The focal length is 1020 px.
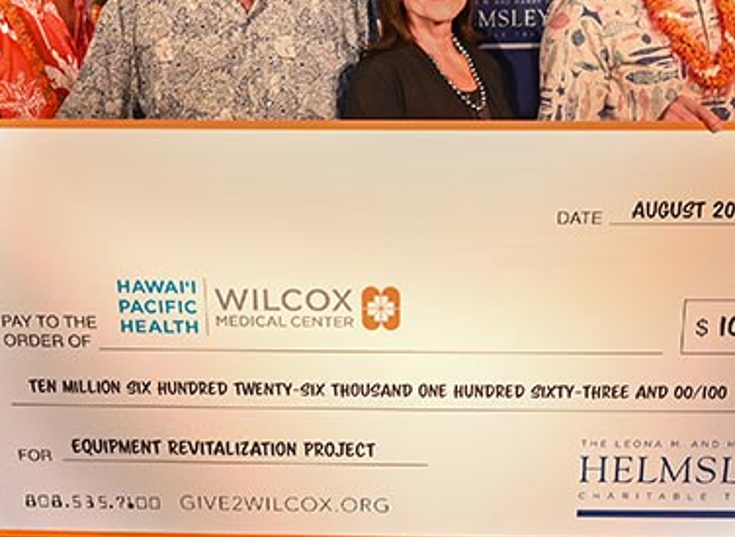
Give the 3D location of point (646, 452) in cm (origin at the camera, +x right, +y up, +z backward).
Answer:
(57, -37, -204)

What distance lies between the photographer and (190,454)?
6.97 feet

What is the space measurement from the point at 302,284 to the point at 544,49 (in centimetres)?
76

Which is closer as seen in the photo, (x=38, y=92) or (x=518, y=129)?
(x=518, y=129)

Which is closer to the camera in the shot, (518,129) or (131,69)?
(518,129)

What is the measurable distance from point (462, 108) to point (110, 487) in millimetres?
1079

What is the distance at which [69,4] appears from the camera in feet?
7.73

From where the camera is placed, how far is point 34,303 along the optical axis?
2.02 meters

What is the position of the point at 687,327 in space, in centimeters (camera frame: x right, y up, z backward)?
(62, -11, -194)

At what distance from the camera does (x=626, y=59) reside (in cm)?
213

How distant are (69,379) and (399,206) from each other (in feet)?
2.50

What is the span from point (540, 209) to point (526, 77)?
1.34 meters

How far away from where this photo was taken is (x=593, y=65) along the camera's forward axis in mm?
2142

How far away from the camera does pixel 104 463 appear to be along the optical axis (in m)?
2.15

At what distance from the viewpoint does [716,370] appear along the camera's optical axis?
1968 millimetres

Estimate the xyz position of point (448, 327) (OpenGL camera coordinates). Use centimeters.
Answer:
(16, -11, -198)

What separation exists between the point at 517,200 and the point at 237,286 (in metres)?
0.56

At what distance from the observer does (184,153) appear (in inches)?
74.6

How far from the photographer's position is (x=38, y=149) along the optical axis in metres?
1.91

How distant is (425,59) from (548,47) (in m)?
0.30
